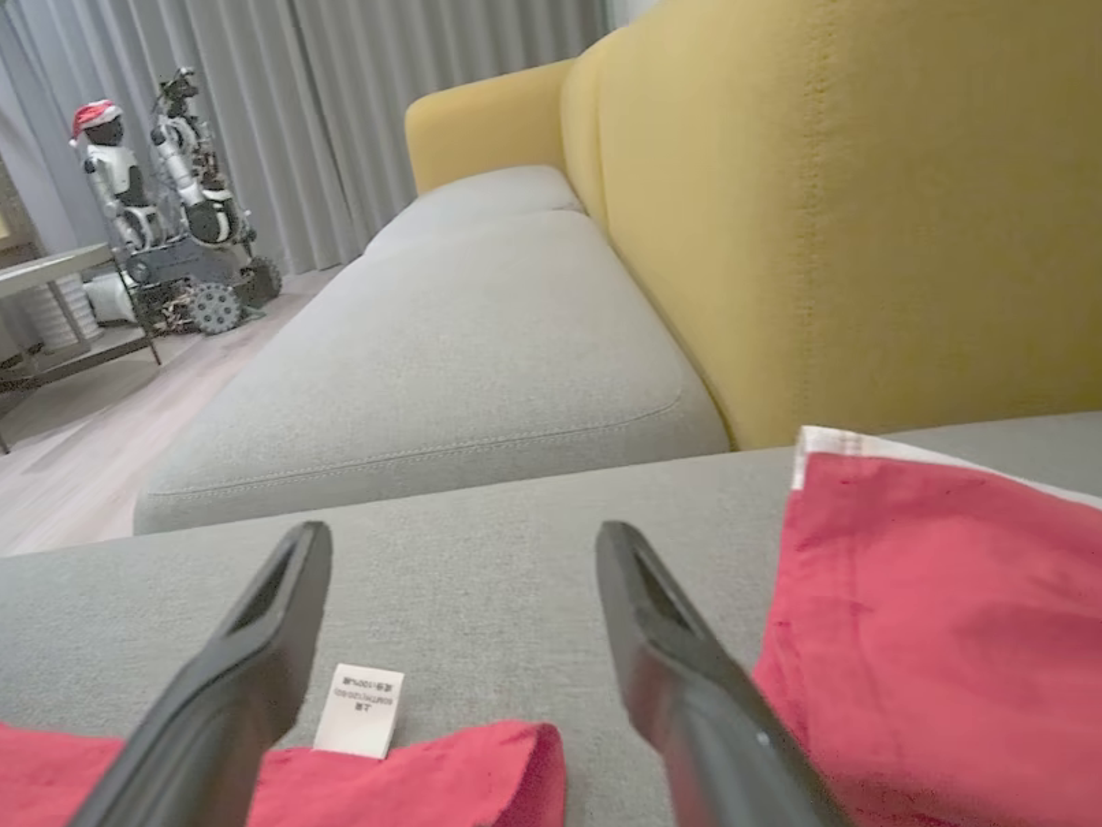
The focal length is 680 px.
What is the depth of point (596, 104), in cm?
136.4
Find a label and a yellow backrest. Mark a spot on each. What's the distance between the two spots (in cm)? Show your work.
Label: pixel (360, 708), depth ≈ 25.9 cm
Yellow backrest: pixel (945, 172), depth ≈ 39.8 cm
Gap in the image plane ≈ 43.1 cm
Depth gap = 39.8 - 25.9 = 13.9 cm
Straight-line distance = √(gap in the image plane² + depth gap²) = √(43.1² + 13.9²) = 45.3 cm
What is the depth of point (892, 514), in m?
0.220
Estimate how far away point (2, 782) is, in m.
0.257
